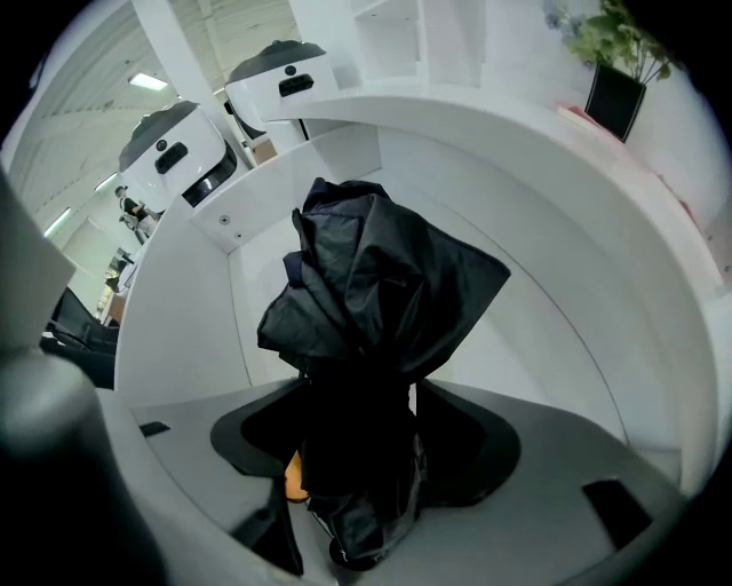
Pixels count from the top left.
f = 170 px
The photo places the point at column 405, row 200 at a depth of 8.4 in.
In this image, the point at column 353, row 171 is behind the open white drawer at column 217, row 310 by roughly 2.9 in.
The distance from the camera to the point at column 333, row 229 is 4.4 in.
